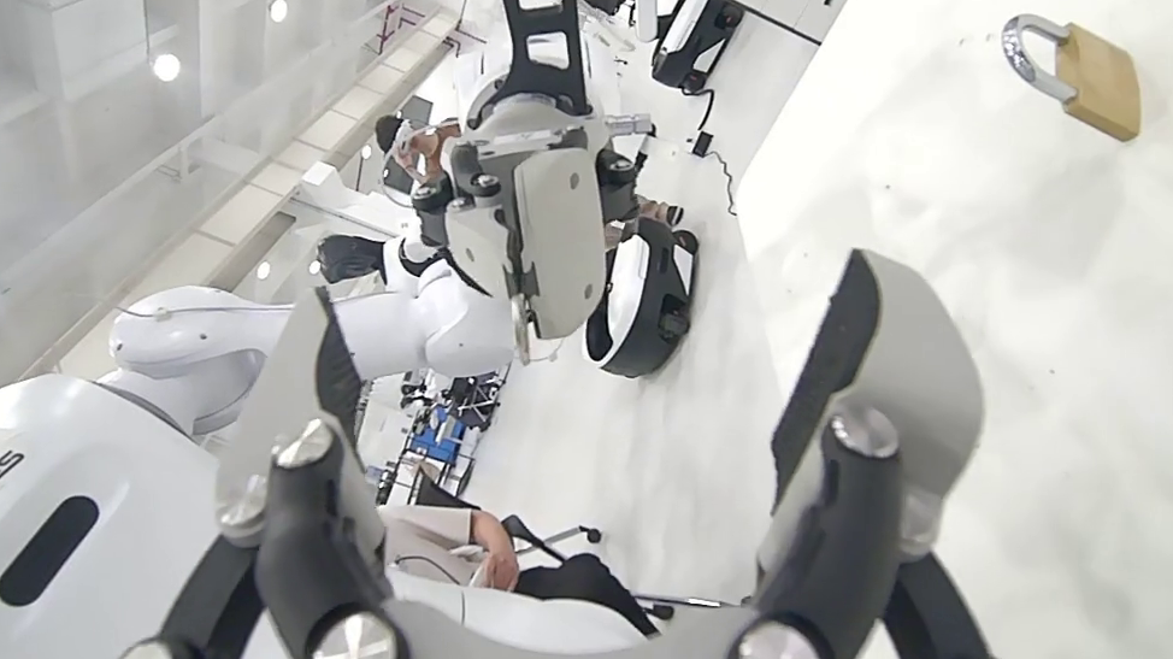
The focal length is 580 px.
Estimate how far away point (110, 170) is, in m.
3.970
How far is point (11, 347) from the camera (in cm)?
365.4
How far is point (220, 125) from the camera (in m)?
4.867
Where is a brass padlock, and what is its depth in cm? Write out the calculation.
Position in the image: (1088, 80)
Edges: (1001, 31), (1141, 106)
Apparent span = √((1141 − 1001)² + (106 − 31)²) = 159 px
Actual span ≈ 6.5 cm
Depth = focal length × actual span / apparent span = 580 × 6.5 / 159 = 23.7 cm
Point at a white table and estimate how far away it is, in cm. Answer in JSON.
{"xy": [1092, 387], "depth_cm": 21.1}
